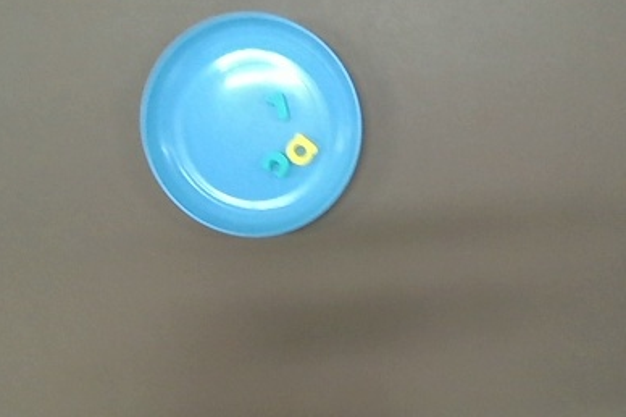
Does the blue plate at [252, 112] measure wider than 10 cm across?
Yes.
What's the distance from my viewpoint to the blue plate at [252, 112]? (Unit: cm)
57.2
